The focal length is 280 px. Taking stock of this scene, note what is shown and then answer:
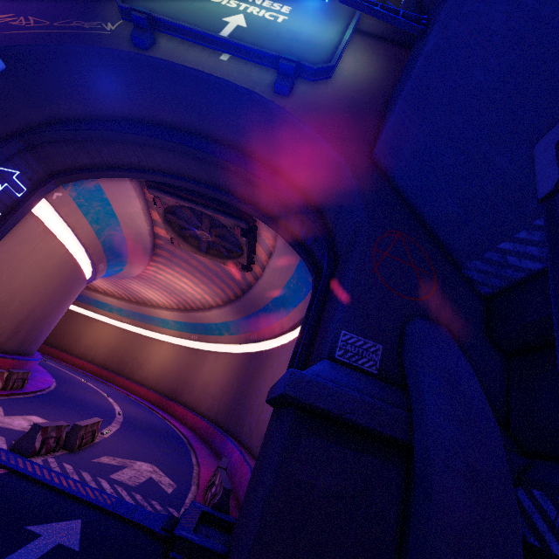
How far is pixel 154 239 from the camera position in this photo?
800 inches

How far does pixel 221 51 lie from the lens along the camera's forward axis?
9.14 meters

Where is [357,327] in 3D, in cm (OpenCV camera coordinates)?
(168, 104, 601)

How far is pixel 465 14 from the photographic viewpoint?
4984mm

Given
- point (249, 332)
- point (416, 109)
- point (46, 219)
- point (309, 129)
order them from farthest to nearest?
point (249, 332), point (46, 219), point (309, 129), point (416, 109)

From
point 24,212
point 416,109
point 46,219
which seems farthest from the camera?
point 46,219

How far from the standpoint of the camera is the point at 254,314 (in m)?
23.7

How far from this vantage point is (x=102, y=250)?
766 inches

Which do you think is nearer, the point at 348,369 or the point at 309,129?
the point at 348,369

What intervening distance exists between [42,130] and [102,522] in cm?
1315

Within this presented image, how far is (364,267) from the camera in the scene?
21.9 ft

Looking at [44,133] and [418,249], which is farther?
[44,133]

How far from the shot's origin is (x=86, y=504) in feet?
22.6

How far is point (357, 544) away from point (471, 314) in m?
5.06

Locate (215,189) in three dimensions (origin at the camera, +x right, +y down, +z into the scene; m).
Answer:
(-3.02, -4.25, 13.14)

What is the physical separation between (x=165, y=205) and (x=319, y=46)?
32.2 feet

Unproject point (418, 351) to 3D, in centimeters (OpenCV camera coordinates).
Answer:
(261, 135, 524)

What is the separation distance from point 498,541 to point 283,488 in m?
2.70

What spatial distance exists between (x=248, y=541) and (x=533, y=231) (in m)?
7.21

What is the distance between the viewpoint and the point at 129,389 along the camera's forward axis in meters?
37.0

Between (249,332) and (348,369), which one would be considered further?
(249,332)

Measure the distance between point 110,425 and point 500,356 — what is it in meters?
18.5

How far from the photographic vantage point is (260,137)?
1035 centimetres
